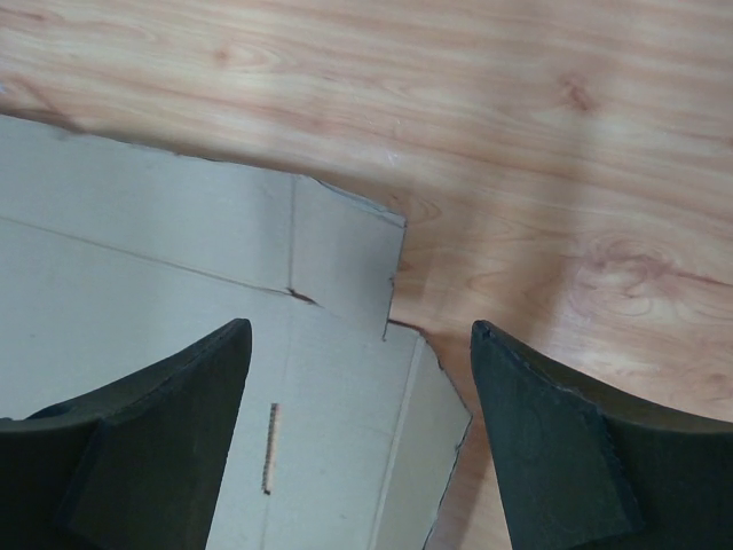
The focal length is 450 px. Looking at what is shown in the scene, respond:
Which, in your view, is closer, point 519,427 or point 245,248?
point 519,427

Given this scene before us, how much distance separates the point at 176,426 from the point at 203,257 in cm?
14.6

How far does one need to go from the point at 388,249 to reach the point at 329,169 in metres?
0.044

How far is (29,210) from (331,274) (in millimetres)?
183

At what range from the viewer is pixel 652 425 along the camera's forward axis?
0.061 m

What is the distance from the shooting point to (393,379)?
0.695 feet

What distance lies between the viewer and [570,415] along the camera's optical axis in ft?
0.260

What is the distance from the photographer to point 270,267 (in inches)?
8.50

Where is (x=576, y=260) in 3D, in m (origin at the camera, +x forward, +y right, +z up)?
(0.177, 0.085, 0.005)

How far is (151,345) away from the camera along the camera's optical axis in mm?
248

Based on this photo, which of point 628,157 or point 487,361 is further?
point 628,157

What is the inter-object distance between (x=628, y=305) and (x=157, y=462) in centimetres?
17.3

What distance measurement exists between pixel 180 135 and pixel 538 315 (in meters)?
0.184

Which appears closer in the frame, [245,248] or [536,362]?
[536,362]

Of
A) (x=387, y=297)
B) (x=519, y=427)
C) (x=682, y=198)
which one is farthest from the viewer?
(x=387, y=297)

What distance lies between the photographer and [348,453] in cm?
22.9

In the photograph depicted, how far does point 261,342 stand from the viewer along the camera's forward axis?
22.7 centimetres

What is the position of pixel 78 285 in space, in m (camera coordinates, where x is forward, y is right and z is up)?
(0.253, -0.163, -0.008)

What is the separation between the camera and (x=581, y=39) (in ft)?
0.521

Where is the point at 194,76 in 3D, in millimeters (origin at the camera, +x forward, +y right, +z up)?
(203, -78, 90)

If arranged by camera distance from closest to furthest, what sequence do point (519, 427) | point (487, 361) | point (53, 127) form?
point (519, 427)
point (487, 361)
point (53, 127)

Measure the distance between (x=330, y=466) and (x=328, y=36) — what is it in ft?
0.677

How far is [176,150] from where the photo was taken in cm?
21.5
